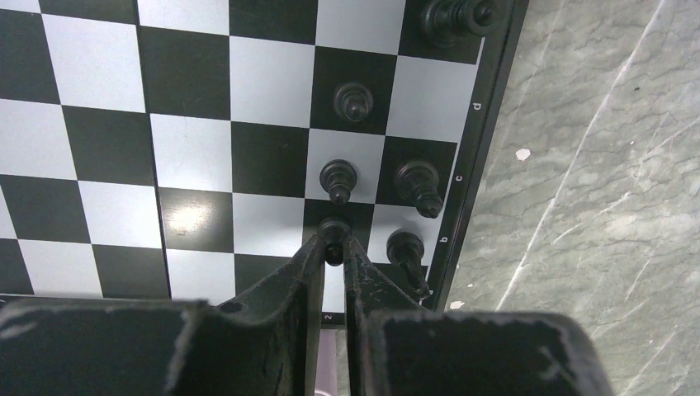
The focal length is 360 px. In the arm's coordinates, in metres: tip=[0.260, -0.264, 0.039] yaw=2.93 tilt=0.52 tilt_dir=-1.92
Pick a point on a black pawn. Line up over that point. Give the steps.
Black pawn: at (338, 175)
Spot straight below the gripper: (333, 227)
Gap right in the picture: about 0.002 m
Gap up in the picture: about 0.027 m
Picture right, in the arm's axes = (cos(yaw), sin(yaw)) = (cos(2.93), sin(2.93)) = (-0.978, 0.210)
Picture up, in the arm's axes = (-sin(yaw), cos(yaw)) = (-0.210, -0.978)
Move = gap right * picture right + gap up * picture up = 0.002 * (-0.978, 0.210) + 0.027 * (-0.210, -0.978) = (-0.008, -0.026) m
Target = tip + move = (0.260, -0.264) + (-0.008, -0.026) = (0.252, -0.290) m
Distance to move = sqrt((-0.008)^2 + (-0.026)^2) = 0.027 m
Lined up before the move (within 0.02 m)? 0.027 >= 0.02, so no
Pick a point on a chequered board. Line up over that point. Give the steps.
Chequered board: at (173, 131)
Spot straight below the gripper: (333, 227)
Gap right in the picture: about -0.064 m
Gap up in the picture: about 0.044 m
Picture right, in the arm's axes = (cos(yaw), sin(yaw)) = (cos(2.93), sin(2.93)) = (-0.978, 0.210)
Picture up, in the arm's axes = (-sin(yaw), cos(yaw)) = (-0.210, -0.978)
Move = gap right * picture right + gap up * picture up = -0.064 * (-0.978, 0.210) + 0.044 * (-0.210, -0.978) = (0.053, -0.056) m
Target = tip + move = (0.260, -0.264) + (0.053, -0.056) = (0.313, -0.320) m
Distance to move = sqrt(0.053^2 + (-0.056)^2) = 0.077 m
Lined up before the move (within 0.02 m)? 0.077 >= 0.02, so no
